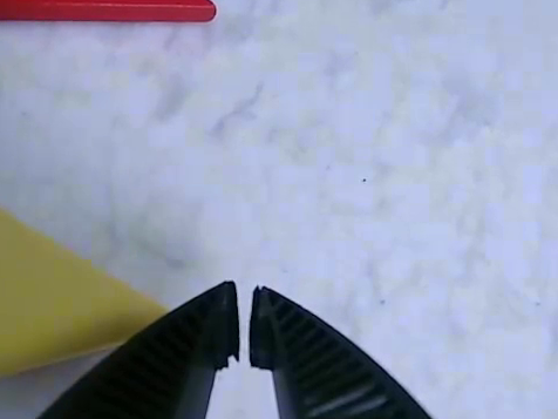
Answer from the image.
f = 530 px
### Quick one: depth of pixel <188, 134>?
About 163 mm.

### Along the viewing direction, how far away is pixel <349, 121>?
About 183 mm.

### how far is pixel <188, 134> from pixel <349, 121> in real life
About 56 mm.

### Quick one: depth of pixel <171, 130>?
About 162 mm.

